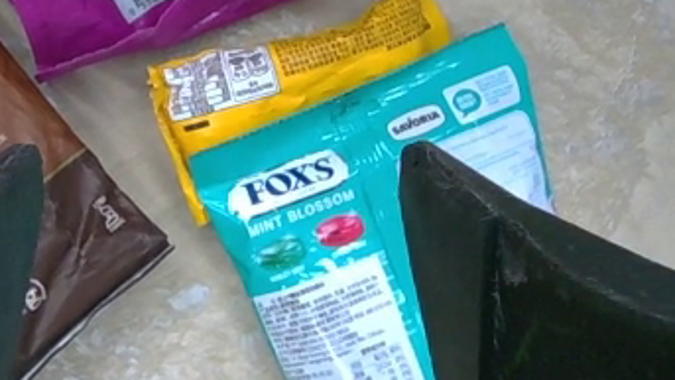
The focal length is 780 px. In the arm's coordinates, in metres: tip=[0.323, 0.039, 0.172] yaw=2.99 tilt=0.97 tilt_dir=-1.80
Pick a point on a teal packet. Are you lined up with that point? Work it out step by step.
Teal packet: at (302, 201)
Where the gripper would land if lowered vertically: (184, 145)
Gap right in the image ≈ 0.043 m
Gap up in the image ≈ -0.021 m
Image right, in the arm's axes = (cos(yaw), sin(yaw)) = (cos(2.99), sin(2.99)) = (-0.989, 0.151)
Image up, in the arm's axes = (-sin(yaw), cos(yaw)) = (-0.151, -0.989)
Move = gap right * image right + gap up * image up = 0.043 * (-0.989, 0.151) + (-0.021) * (-0.151, -0.989) = (-0.039, 0.027) m
Goal = tip + move = (0.323, 0.039) + (-0.039, 0.027) = (0.284, 0.066) m
Length of the move = sqrt((-0.039)^2 + 0.027^2) = 0.047 m
Lined up (within 0.02 m)? 0.047 >= 0.02, so no
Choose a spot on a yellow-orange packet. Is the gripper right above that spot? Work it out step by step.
Yellow-orange packet: at (215, 95)
Where the gripper would land if lowered vertically: (184, 145)
Gap right in the image ≈ 0.011 m
Gap up in the image ≈ 0.019 m
Image right, in the arm's axes = (cos(yaw), sin(yaw)) = (cos(2.99), sin(2.99)) = (-0.989, 0.151)
Image up, in the arm's axes = (-sin(yaw), cos(yaw)) = (-0.151, -0.989)
Move = gap right * image right + gap up * image up = 0.011 * (-0.989, 0.151) + 0.019 * (-0.151, -0.989) = (-0.014, -0.017) m
Goal = tip + move = (0.323, 0.039) + (-0.014, -0.017) = (0.309, 0.022) m
Length of the move = sqrt((-0.014)^2 + (-0.017)^2) = 0.022 m
Lined up (within 0.02 m)? 0.022 >= 0.02, so no
